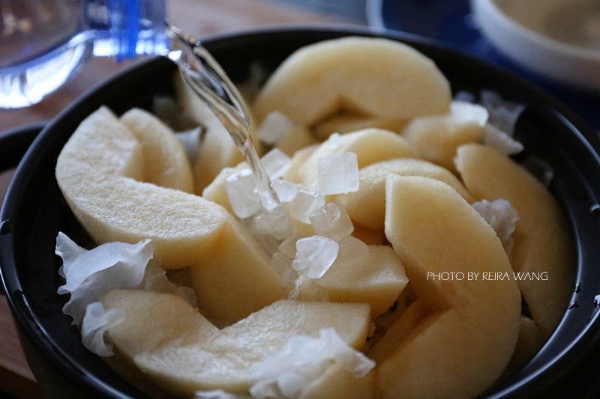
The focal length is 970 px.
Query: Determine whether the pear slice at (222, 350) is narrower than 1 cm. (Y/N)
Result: N
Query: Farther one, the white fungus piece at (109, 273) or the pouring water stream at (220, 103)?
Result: pouring water stream
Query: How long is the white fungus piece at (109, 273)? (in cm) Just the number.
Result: 3.9
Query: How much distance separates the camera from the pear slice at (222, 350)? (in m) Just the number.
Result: 0.270
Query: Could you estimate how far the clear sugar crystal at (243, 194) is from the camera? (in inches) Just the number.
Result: 12.2
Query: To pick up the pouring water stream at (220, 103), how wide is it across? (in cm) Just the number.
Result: 1.1
